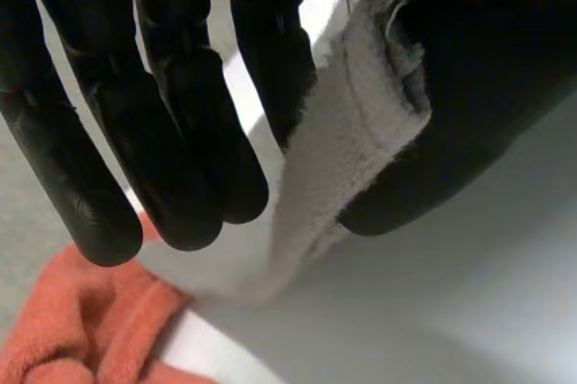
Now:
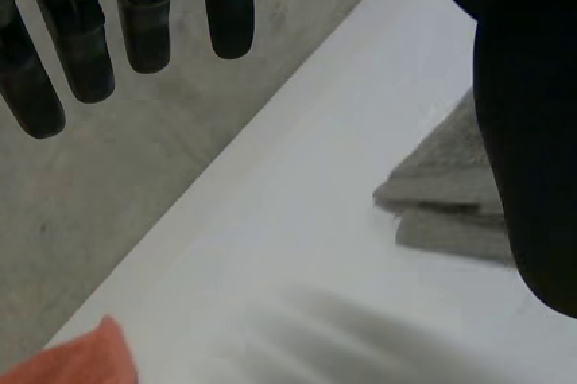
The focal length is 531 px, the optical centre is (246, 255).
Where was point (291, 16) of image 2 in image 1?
out of view
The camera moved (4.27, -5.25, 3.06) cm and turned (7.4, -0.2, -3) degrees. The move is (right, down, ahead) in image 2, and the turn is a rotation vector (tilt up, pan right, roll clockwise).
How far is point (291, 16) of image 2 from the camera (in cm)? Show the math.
Match in image 1: out of view, so can't triangulate
Depth by eye ≈ 74.6 cm
